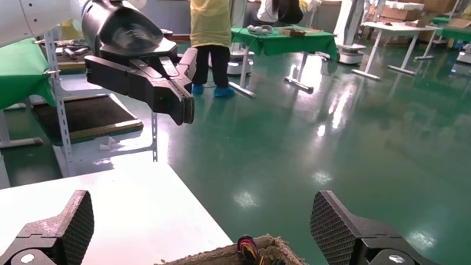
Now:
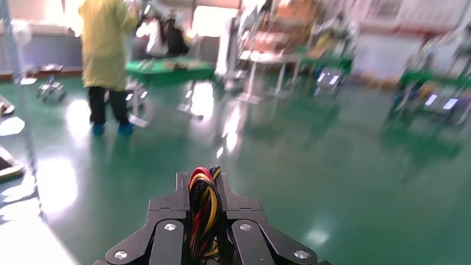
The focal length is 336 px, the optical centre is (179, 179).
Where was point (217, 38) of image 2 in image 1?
[338, 3]
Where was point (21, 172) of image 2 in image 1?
[140, 125]
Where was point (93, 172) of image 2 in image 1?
[196, 134]
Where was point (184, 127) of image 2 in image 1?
[290, 98]
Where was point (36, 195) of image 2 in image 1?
[153, 147]
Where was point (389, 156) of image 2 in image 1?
out of view
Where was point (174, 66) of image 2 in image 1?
[290, 30]
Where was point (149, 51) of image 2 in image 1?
[260, 15]
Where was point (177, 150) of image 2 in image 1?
[282, 122]
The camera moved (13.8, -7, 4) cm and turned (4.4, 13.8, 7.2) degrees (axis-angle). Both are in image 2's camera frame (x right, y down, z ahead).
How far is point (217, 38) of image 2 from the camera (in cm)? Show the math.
In image 1: (338, 3)
Lens distortion: small
Corrected for the turn = (338, 3) rotated by (-4.4, -13.8, -7.2) degrees = (225, 34)
Shift in x = 225 - 217 = 8 px, too small to triangulate
Estimated depth ≈ 530.9 cm
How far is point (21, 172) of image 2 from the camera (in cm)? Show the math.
In image 1: (140, 125)
Lens distortion: small
Corrected for the turn = (140, 125) rotated by (-4.4, -13.8, -7.2) degrees = (50, 160)
Shift in x = 50 - 21 = 29 px
Pixels from centre = 50 - 179 = -129 px
Depth = (focal length · move right - pixels from centre · move ahead) / shift = (336 · 13.8 - (-129) · 4) / 29 = (4636.8 - (-516)) / 29 = 5152.8 / 29 = 177.7 cm
